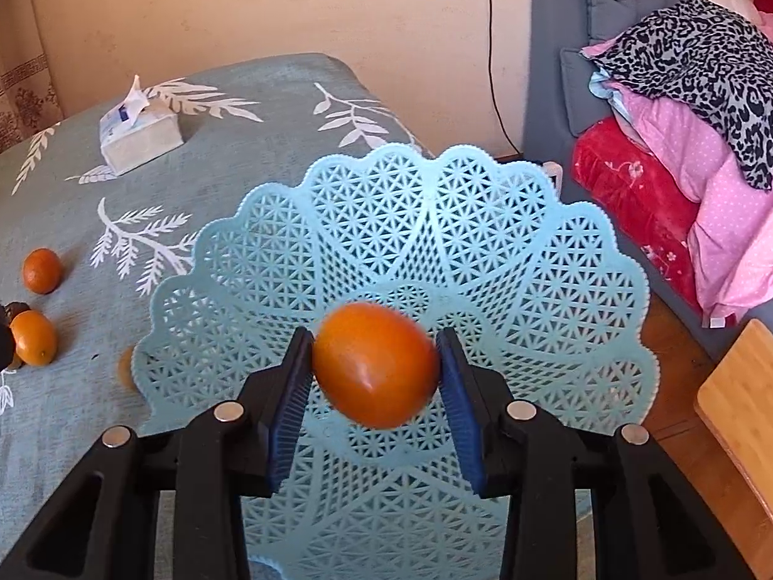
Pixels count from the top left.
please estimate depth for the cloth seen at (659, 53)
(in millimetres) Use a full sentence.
The cloth seen at (659, 53) is at a depth of 922 millimetres.
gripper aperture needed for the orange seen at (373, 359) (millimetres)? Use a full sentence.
The width across the orange seen at (373, 359) works out to 38 millimetres.
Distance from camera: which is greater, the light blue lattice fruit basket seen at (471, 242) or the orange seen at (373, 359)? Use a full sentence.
Comparing the orange seen at (373, 359) and the light blue lattice fruit basket seen at (471, 242), the more distant object is the light blue lattice fruit basket.
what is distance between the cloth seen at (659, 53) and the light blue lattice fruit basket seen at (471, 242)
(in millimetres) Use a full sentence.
From the cloth seen at (659, 53) to the light blue lattice fruit basket seen at (471, 242) it is 1335 millimetres.
